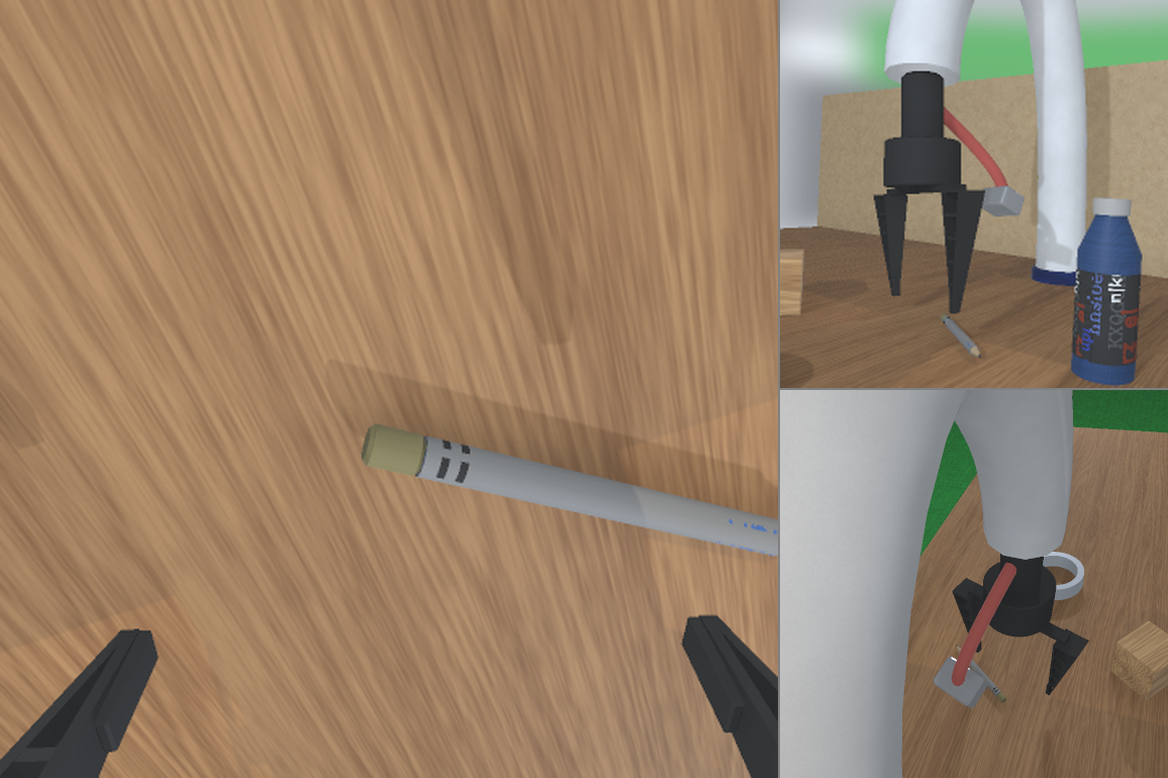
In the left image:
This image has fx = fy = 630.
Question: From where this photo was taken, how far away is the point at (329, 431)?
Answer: The point at (329, 431) sits about 5.3 inches away.

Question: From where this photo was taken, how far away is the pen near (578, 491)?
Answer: The pen near (578, 491) sits about 5.2 inches away.

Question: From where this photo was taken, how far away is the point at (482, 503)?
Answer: The point at (482, 503) sits about 5.6 inches away.

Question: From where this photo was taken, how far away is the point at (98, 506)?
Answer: The point at (98, 506) sits about 5.5 inches away.

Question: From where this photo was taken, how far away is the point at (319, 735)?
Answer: The point at (319, 735) sits about 6.9 inches away.

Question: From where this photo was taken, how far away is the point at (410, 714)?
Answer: The point at (410, 714) sits about 6.8 inches away.

